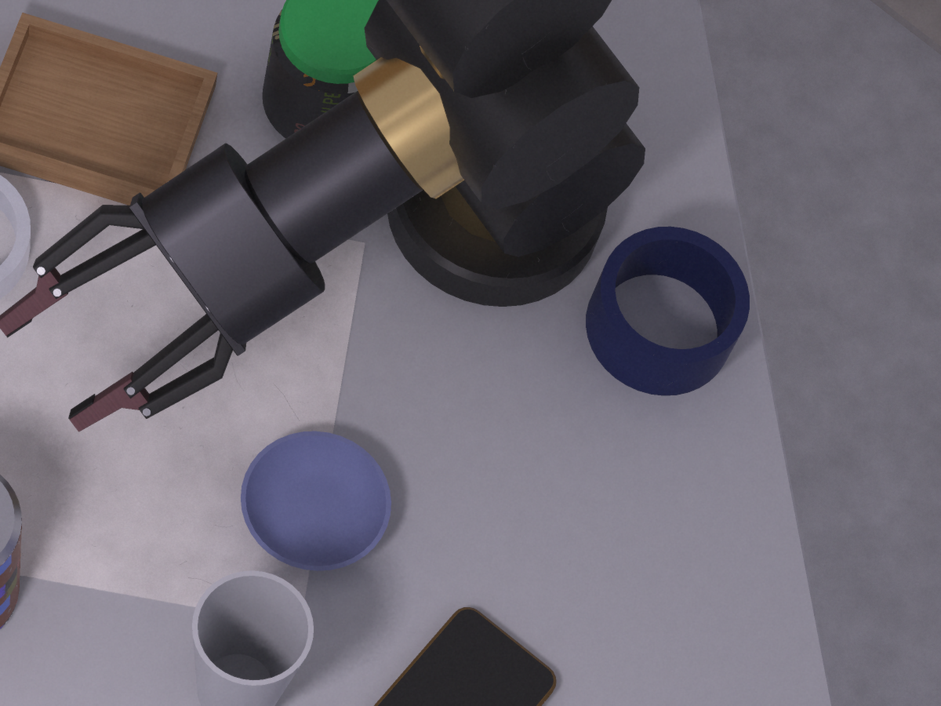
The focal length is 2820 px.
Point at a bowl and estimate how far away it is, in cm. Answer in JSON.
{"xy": [315, 500], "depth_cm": 168.7}
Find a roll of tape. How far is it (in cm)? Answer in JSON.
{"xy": [686, 267], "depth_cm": 178.2}
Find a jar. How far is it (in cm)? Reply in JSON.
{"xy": [314, 60], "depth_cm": 171.4}
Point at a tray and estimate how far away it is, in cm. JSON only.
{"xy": [97, 110], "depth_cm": 178.1}
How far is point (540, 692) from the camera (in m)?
1.653
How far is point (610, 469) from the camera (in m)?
1.733
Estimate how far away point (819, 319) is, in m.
2.676
